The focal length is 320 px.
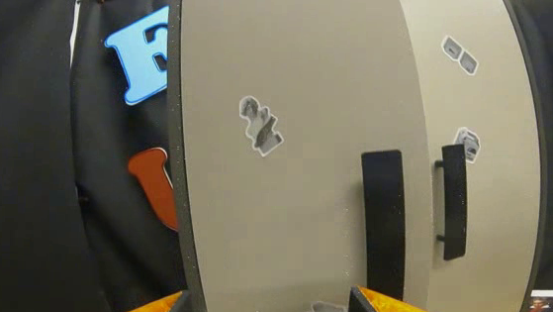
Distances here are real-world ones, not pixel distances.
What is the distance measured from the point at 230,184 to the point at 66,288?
78.4 cm

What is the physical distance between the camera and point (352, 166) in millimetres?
268

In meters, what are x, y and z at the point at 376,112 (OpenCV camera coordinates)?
(0.085, -0.042, 0.262)

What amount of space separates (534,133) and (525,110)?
0.132 ft

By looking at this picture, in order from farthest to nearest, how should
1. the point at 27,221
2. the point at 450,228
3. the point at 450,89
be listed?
the point at 27,221 > the point at 450,89 > the point at 450,228

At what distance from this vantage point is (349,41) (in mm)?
270

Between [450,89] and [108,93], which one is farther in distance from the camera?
[108,93]

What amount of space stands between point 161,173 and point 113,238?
295 millimetres

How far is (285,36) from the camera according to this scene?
0.29 meters

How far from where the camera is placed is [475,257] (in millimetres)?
319

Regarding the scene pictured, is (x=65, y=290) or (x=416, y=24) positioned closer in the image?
(x=416, y=24)

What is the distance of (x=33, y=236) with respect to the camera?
62.2 centimetres

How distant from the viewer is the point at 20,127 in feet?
2.05

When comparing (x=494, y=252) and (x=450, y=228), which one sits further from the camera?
(x=494, y=252)

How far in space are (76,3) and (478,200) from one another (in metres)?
1.27

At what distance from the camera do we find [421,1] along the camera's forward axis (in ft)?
1.01

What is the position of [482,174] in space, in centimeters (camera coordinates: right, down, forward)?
(24.1, 2.5, 31.9)

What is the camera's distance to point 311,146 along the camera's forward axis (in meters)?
0.28

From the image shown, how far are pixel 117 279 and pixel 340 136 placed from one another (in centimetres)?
98.4

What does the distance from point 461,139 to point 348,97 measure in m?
0.15

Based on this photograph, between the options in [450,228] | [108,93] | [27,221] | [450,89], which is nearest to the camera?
[450,228]

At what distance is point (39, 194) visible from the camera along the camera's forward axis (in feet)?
2.22

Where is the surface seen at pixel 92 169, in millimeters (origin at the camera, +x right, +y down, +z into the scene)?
(-574, 49, 883)
